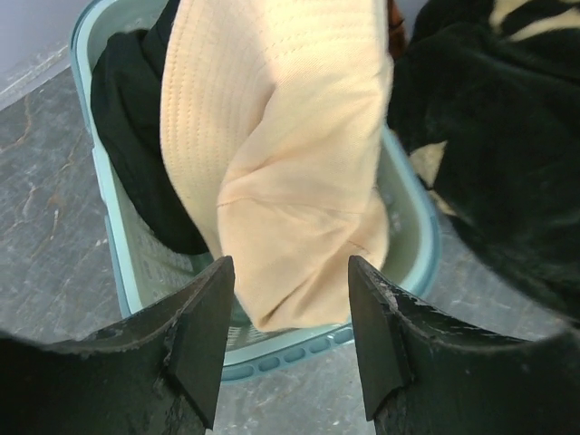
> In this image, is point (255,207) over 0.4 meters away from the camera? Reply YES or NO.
NO.
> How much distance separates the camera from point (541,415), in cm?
Estimated at 3.8 centimeters.
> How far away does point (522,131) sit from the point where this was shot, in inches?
Somewhere near 12.0 inches.
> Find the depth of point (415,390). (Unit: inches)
2.6 inches, roughly.
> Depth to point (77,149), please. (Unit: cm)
About 40.7 centimeters.
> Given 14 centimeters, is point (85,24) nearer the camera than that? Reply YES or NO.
NO.
